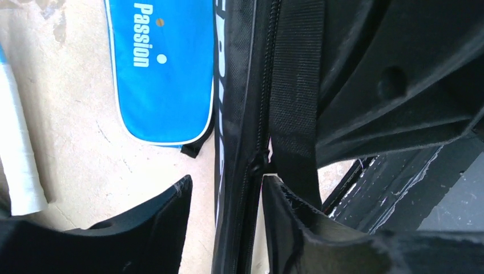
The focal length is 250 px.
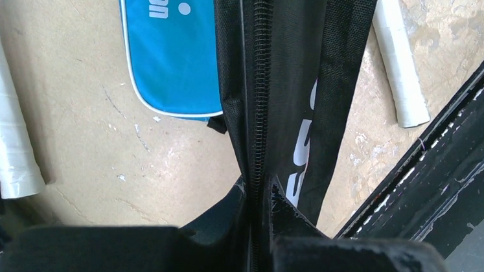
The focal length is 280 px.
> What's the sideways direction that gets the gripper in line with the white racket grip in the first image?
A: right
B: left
B
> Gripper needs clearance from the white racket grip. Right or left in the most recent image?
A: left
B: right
A
